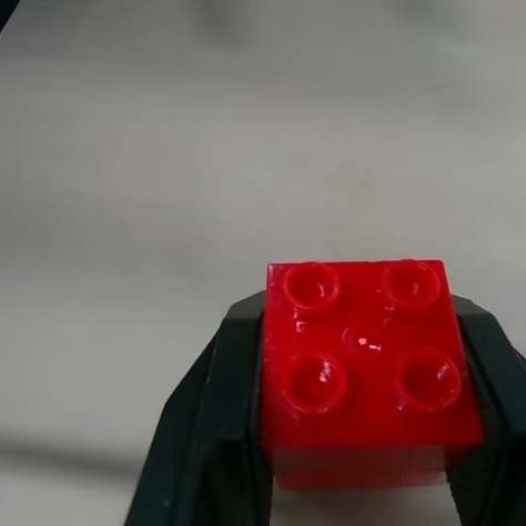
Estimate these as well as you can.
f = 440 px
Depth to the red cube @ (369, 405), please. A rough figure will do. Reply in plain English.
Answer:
Along the camera's viewing axis, the red cube @ (369, 405) is 6 centimeters out.
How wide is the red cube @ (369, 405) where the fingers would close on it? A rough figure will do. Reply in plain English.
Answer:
The width across the red cube @ (369, 405) works out to 3 centimeters.
